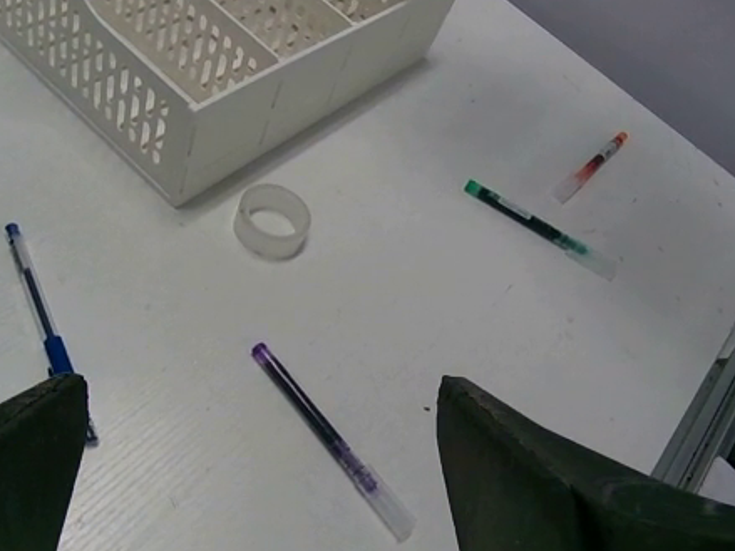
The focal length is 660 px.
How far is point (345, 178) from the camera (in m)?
0.516
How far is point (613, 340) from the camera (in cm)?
50.5
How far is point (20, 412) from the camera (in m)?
0.117
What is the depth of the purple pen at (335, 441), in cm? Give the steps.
Physical size ≈ 14.4 cm
Edges: (258, 344), (409, 534)
Apparent size = √((409 - 258)² + (534 - 344)²) = 243 px
Depth = focal length × physical size / apparent size = 660 × 14.4 / 243 = 39.1 cm
